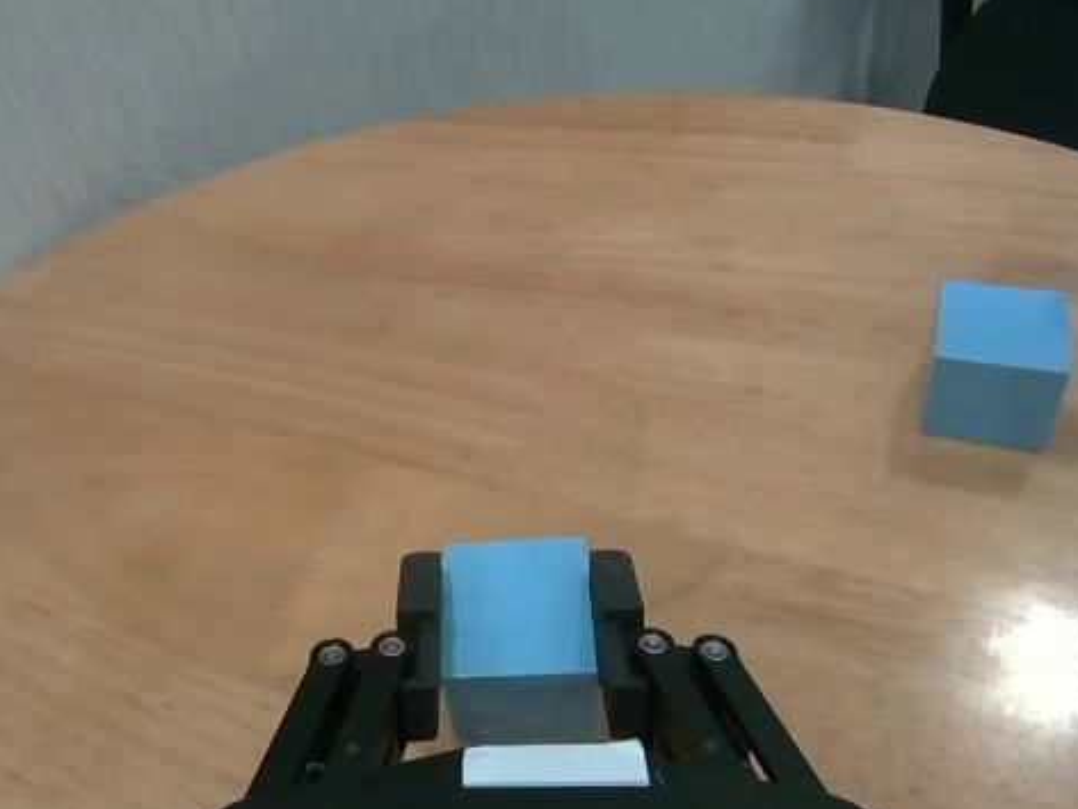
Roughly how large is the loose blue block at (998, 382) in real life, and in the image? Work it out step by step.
Real size ≈ 4.2 cm
Opposite edges: (989, 445), (1012, 287)
Apparent size = √((1012 − 989)² + (445 − 287)²) = 160 px
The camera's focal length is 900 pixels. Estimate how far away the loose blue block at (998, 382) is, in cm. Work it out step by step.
Distance = focal length × real size / apparent size = 900 × 4.2 / 160 = 23.6 cm
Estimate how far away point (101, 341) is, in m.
0.350
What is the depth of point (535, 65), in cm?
66.0
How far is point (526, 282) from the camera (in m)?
0.326
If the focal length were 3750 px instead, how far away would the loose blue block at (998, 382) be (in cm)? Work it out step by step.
Distance = focal length × real size / apparent size = 3750 × 4.2 / 160 = 98.4 cm
